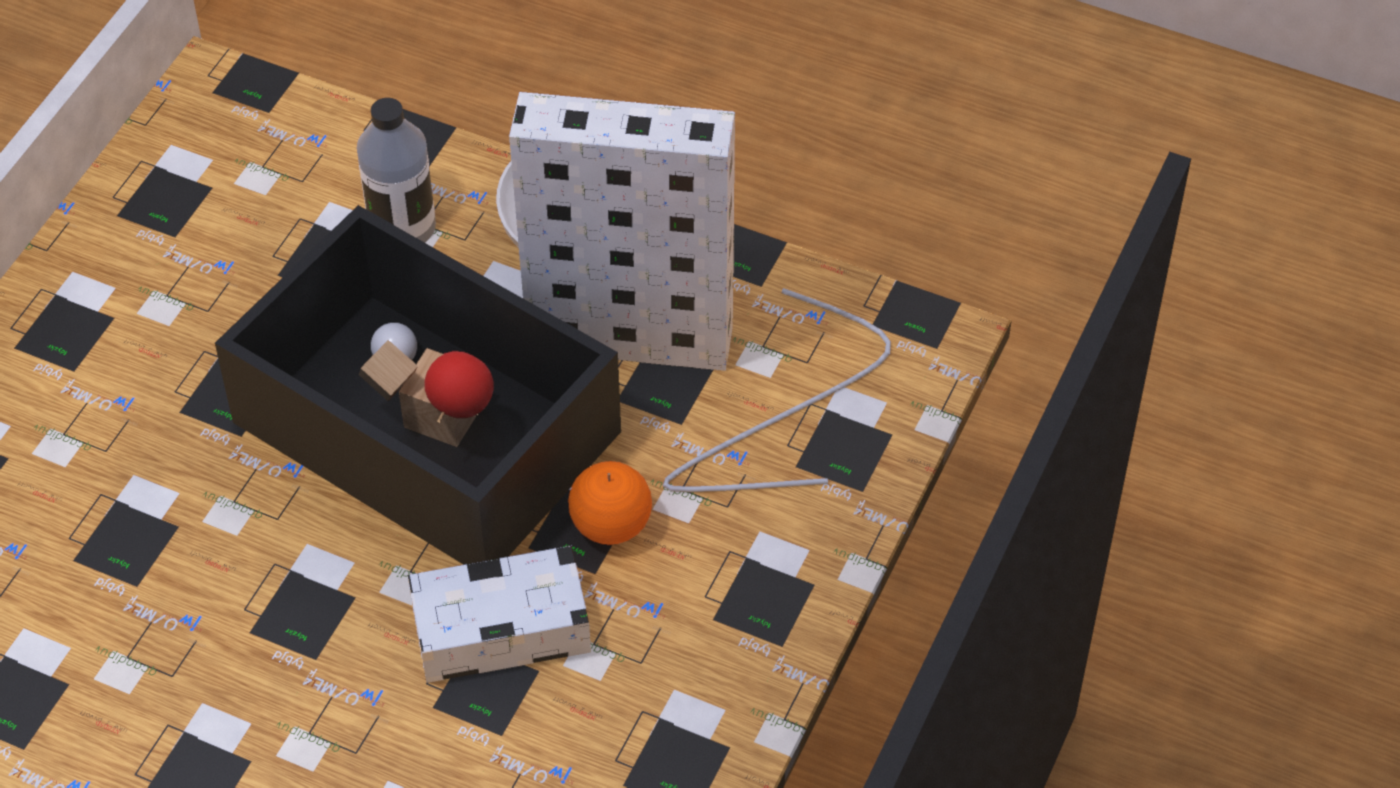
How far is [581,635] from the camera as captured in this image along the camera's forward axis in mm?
2383

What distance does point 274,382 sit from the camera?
8.023 ft

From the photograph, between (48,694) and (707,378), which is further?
(707,378)

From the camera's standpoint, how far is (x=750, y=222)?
3.57 metres

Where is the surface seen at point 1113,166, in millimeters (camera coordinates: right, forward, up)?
(544, 3631, 299)

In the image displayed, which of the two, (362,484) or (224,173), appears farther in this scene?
(224,173)

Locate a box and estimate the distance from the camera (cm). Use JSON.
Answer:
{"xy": [499, 614], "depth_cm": 237.4}

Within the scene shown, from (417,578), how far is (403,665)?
0.253 ft

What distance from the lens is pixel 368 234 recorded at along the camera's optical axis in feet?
8.42

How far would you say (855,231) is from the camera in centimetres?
356.4

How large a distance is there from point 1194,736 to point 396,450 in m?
1.14

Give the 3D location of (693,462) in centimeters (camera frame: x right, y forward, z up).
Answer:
(-0.6, 252.7, -6.3)

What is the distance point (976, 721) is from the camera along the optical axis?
7.628ft

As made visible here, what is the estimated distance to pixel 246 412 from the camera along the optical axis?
2.53 metres

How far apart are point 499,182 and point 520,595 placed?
474 mm

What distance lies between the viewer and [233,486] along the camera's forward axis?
251.7 centimetres

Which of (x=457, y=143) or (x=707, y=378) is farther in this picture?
(x=457, y=143)

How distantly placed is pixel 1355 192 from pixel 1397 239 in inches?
3.58
